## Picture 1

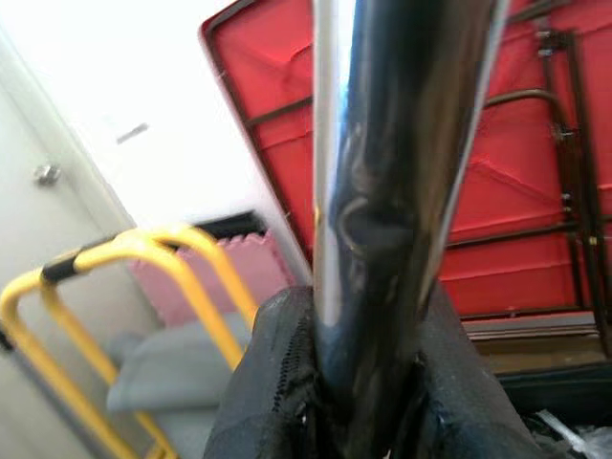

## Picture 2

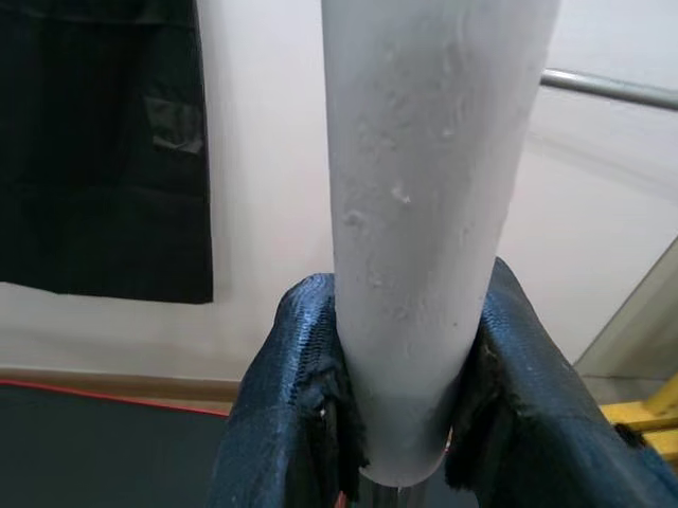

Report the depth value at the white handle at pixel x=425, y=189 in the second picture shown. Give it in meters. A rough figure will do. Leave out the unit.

0.06

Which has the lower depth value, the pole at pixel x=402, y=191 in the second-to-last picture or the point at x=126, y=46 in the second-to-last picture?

pole at pixel x=402, y=191 in the second-to-last picture

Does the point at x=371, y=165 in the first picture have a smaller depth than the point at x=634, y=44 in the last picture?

yep

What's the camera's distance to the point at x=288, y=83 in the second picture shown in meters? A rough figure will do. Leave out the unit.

0.50

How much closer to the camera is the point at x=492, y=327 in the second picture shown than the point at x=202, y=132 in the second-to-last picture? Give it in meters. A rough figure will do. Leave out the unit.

0.98

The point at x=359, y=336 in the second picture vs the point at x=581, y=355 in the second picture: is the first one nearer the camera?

yep

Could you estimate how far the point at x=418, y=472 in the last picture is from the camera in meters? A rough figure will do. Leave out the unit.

0.08

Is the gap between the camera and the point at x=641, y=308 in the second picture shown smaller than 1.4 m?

yep

